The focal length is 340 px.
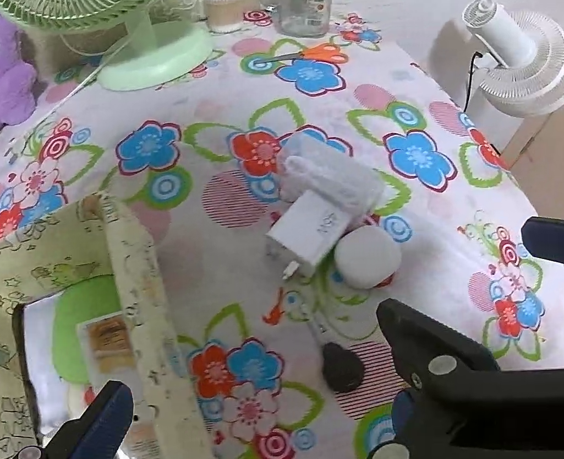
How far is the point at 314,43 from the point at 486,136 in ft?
3.633

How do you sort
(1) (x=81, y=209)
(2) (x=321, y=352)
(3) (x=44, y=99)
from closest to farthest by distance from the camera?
(1) (x=81, y=209) < (2) (x=321, y=352) < (3) (x=44, y=99)

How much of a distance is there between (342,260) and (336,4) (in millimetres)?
539

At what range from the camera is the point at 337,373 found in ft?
0.754

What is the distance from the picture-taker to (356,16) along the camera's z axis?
511mm

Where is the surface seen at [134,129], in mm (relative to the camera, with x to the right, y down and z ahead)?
(-166, -121, 354)

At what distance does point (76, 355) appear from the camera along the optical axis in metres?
0.204

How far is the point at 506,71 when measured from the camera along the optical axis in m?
0.571

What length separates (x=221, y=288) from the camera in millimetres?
263

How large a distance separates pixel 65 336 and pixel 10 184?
251 millimetres

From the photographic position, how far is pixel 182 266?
0.271 metres

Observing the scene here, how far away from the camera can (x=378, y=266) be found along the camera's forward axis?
259 mm

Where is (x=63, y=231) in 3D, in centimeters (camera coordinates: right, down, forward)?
(-14.4, -0.5, 19.2)

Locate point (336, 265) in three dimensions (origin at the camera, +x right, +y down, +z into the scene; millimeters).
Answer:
(43, 28, 262)

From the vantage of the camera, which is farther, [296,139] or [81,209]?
[296,139]

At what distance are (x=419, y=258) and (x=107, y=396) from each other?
0.869 feet

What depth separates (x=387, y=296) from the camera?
0.864 feet

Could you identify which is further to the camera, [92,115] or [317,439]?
[92,115]

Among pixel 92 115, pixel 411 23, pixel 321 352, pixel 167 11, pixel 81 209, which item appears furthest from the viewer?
pixel 411 23

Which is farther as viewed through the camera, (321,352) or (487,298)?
(487,298)

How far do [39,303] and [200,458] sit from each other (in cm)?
20.7

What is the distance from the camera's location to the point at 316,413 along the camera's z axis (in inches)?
8.57

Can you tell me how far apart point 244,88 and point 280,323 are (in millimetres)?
283
